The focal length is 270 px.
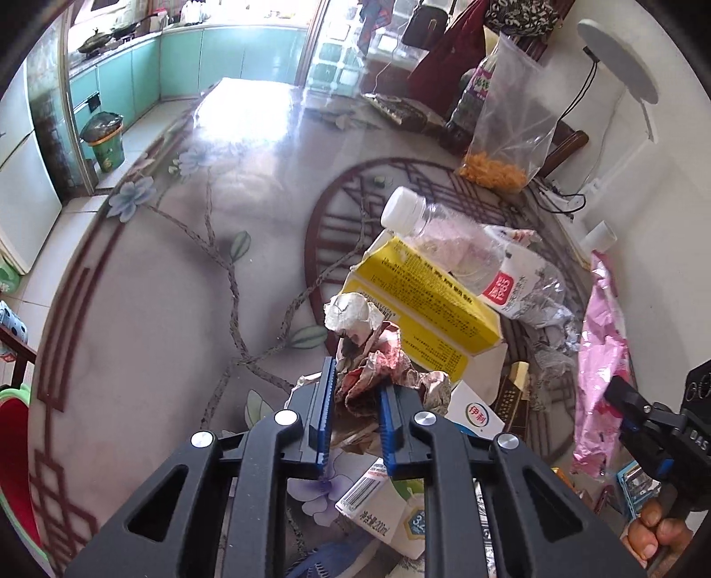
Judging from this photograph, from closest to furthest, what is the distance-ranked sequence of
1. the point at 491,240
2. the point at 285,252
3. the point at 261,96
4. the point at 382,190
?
the point at 491,240 < the point at 285,252 < the point at 382,190 < the point at 261,96

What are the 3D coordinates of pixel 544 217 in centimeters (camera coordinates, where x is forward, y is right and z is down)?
(44.6, 38.7, -16.9)

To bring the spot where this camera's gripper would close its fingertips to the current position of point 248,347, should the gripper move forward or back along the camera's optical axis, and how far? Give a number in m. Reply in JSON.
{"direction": "forward", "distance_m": 0.042}

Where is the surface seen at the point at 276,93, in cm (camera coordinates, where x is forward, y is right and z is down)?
(37.8, -14.5, -37.5)

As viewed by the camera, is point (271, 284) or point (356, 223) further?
point (356, 223)

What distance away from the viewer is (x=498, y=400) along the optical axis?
0.599 ft

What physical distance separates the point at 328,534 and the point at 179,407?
124 millimetres

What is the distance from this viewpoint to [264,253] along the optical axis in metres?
0.211

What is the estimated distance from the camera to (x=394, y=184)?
12.29 inches

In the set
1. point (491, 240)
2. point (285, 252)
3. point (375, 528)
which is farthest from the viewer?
point (285, 252)

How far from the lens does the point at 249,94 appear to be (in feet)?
1.169

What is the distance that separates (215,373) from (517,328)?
286 millimetres

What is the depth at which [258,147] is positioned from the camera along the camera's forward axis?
0.280 meters

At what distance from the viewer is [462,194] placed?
357 millimetres

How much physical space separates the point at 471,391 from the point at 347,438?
97 mm

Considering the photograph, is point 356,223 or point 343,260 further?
point 356,223

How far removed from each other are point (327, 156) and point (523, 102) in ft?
1.132

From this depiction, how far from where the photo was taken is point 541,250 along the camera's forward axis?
0.367m

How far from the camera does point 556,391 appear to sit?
234mm

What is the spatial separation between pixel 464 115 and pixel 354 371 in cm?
47.3

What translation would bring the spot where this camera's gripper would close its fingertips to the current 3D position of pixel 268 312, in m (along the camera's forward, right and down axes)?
(0.058, -0.062, -0.026)

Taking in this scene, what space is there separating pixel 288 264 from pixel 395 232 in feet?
0.286

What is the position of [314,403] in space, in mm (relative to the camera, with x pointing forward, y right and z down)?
(86, -14, 35)

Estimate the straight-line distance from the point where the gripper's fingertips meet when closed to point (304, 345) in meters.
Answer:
0.065

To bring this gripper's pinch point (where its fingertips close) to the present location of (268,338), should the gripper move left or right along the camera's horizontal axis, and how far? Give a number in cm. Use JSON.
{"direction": "left", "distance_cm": 6.0}

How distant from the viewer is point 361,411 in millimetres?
103
